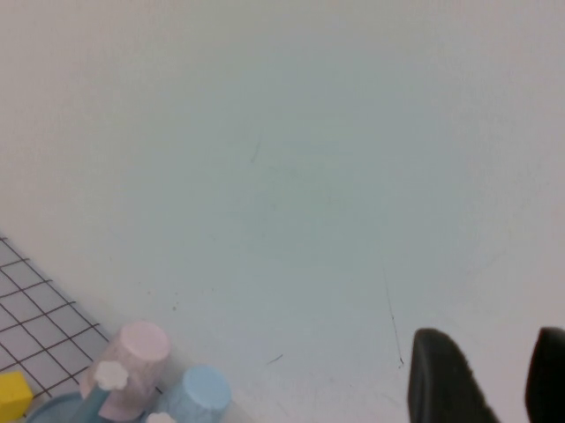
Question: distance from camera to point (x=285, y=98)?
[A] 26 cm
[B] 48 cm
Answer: B

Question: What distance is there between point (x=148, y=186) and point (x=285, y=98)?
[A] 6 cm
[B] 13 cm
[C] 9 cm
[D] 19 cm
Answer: D

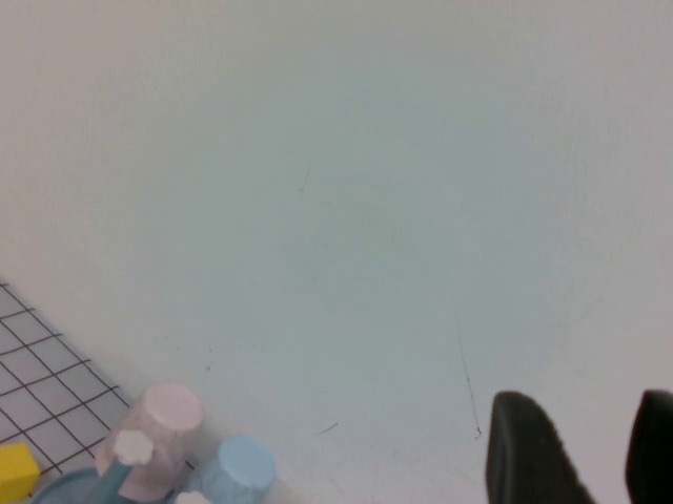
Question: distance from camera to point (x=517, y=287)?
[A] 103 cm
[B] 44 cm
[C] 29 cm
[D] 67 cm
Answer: B

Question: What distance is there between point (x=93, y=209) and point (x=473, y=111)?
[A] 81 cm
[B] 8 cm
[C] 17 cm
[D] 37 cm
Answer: D

